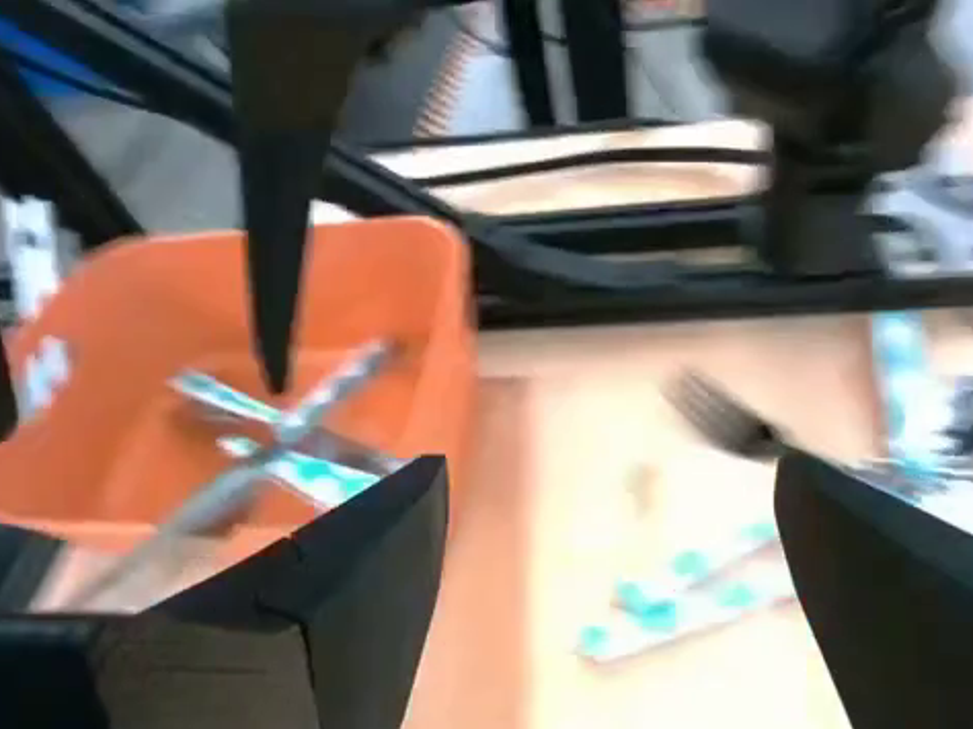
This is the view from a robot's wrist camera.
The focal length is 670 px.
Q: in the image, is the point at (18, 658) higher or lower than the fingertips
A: lower
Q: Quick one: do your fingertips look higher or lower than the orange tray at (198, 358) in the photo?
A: lower
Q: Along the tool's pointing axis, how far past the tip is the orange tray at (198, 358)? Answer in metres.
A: 0.229 m
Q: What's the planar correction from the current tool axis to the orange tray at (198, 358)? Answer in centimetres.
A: 19.6 cm to the left; 6.0 cm down
